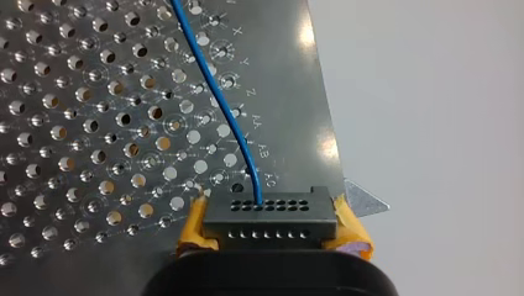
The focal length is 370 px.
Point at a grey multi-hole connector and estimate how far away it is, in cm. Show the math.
Pixel: (292, 222)
Edge pixels: (203, 224), (335, 215)
Size in pixels = √((335 - 203)² + (224 - 215)²) = 132 px
True size ≈ 4.3 cm
Distance from the camera = focal length × true size / size in pixels = 370 × 4.3 / 132 = 12.1 cm
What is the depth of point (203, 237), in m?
0.12
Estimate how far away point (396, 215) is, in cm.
28.2
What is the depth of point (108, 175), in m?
0.24
